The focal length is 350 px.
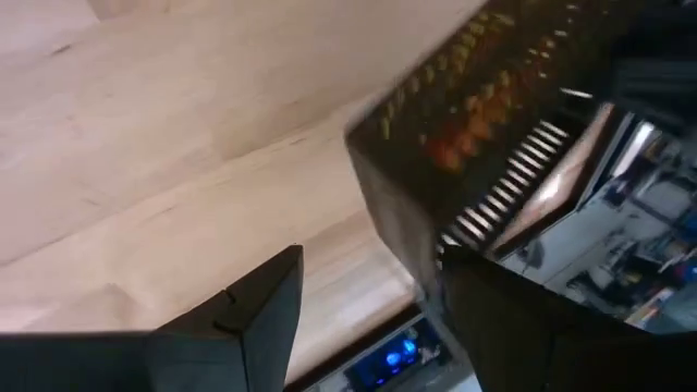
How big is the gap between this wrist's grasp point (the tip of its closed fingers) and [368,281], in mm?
321

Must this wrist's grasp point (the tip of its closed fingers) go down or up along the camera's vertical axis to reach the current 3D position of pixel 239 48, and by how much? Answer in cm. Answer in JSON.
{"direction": "up", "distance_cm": 9.7}

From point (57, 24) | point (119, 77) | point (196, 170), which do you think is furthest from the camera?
point (196, 170)

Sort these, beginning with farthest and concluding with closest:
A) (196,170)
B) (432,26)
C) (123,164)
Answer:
1. (432,26)
2. (196,170)
3. (123,164)

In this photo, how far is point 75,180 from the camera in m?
0.180

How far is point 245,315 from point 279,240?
0.761ft

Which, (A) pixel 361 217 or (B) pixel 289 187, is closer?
(B) pixel 289 187

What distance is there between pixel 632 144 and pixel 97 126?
709 millimetres

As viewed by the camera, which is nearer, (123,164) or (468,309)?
(468,309)

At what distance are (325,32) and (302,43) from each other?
0.050 ft

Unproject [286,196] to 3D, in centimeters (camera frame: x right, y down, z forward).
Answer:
(-4.5, -0.2, 26.6)

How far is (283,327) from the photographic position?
85mm

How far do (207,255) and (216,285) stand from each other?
3.8 cm

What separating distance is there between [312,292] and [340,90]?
219mm

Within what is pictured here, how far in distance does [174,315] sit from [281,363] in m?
0.238

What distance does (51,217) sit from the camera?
0.608 feet

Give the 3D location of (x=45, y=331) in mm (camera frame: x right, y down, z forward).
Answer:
(-199, 88, 230)

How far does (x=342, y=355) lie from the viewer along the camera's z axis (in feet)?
1.692

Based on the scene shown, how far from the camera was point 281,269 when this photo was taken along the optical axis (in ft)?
0.275

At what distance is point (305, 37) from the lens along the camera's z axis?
7.78 inches

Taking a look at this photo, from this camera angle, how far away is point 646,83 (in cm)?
15.9

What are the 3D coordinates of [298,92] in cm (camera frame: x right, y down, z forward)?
(-2.9, -6.6, 21.7)

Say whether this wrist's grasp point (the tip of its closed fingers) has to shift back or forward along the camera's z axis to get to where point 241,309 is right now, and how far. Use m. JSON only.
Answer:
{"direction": "back", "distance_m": 0.045}

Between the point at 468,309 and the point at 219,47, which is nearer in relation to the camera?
the point at 468,309

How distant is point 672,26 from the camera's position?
0.495ft

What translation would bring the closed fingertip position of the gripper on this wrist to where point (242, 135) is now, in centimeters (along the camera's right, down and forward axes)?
(-7.4, -5.7, 10.6)

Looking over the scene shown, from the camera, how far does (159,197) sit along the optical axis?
212mm
